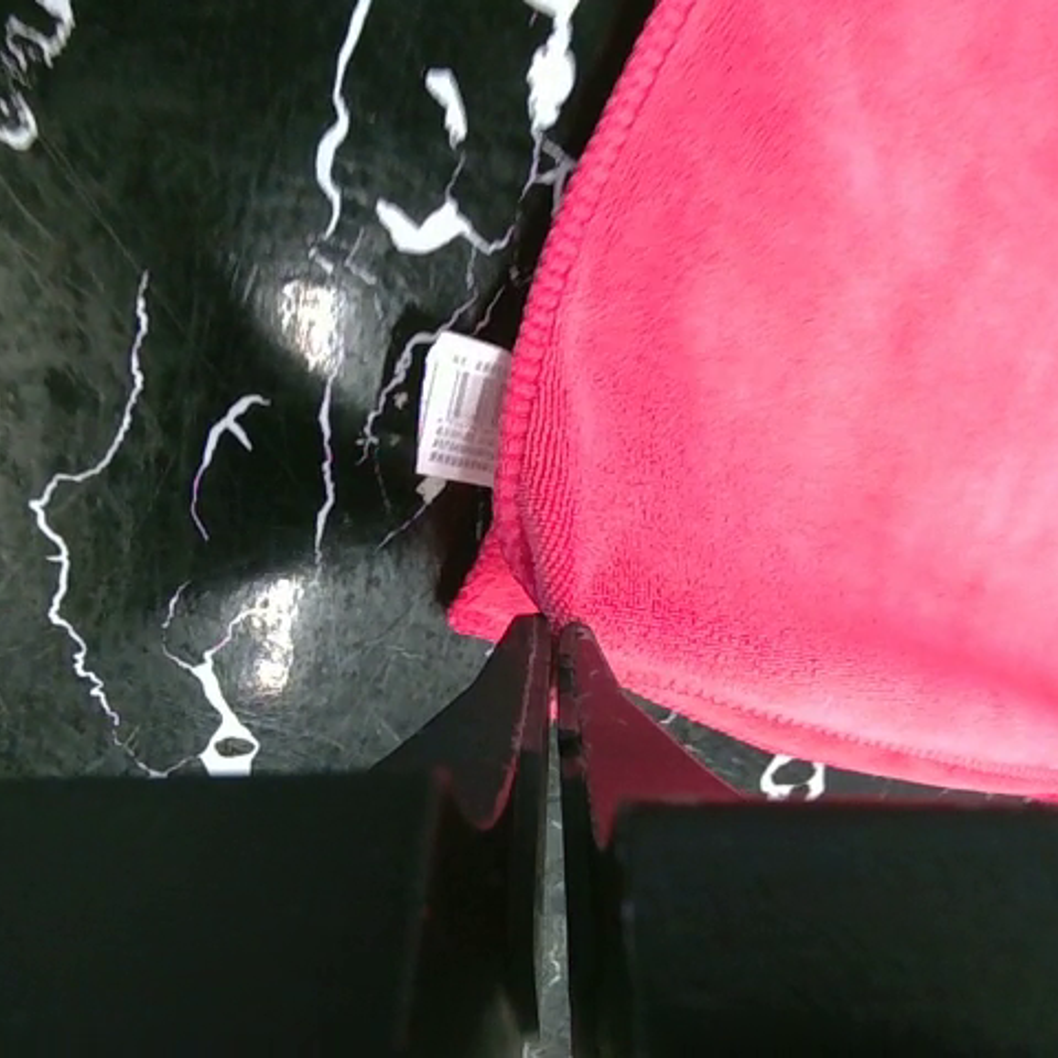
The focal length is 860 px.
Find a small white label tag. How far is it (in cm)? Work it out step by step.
Location: (463, 386)
Edge pixels: (452, 479), (471, 339)
Size in pixels = √((471 - 452)² + (479 - 339)²) = 141 px
Real size ≈ 2.7 cm
Distance from the camera = focal length × real size / size in pixels = 860 × 2.7 / 141 = 16.5 cm
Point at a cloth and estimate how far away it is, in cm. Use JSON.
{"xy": [884, 430], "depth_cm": 21.2}
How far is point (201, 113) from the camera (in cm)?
13.1
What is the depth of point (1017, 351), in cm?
22.2
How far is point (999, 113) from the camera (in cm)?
19.2
